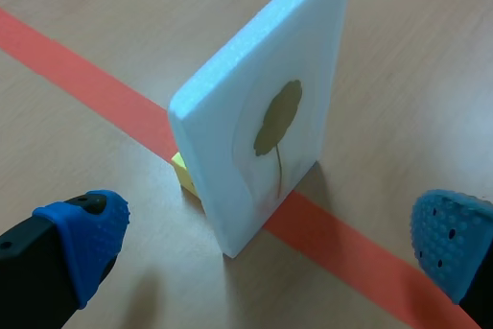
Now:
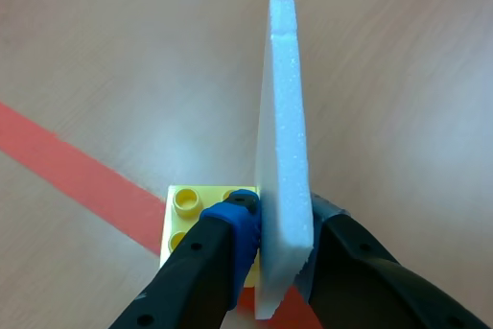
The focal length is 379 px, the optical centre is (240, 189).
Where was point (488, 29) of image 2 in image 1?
out of view
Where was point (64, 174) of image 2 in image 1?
[134, 118]
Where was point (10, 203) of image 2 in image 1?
[80, 143]
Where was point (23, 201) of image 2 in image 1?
[93, 142]
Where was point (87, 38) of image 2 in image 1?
out of view
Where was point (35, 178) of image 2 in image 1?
[105, 121]
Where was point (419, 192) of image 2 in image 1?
out of view
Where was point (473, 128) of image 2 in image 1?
out of view
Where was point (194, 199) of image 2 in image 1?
hidden
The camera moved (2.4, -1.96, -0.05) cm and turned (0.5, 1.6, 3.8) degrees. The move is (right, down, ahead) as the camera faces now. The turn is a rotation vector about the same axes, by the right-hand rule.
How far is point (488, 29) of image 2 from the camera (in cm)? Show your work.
Same point in image 1: out of view, so can't triangulate
Depth by eye ≈ 19.4 cm
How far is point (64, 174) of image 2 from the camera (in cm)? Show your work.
Same point in image 1: (134, 118)
Lens distortion: small
Corrected for the turn = (134, 118) rotated by (-0.5, -1.6, -3.8) degrees = (118, 128)
Shift in x = 118 − 64 = 54 px
Pixels from centre = 118 − 240 = -122 px
Depth = (focal length × move right − pixels from centre × move ahead) / shift = (379 × 2.4 − (-122) × (-0.05)) / 54 = (909.6 − 6.1) / 54 = 903.5 / 54 = 16.7 cm
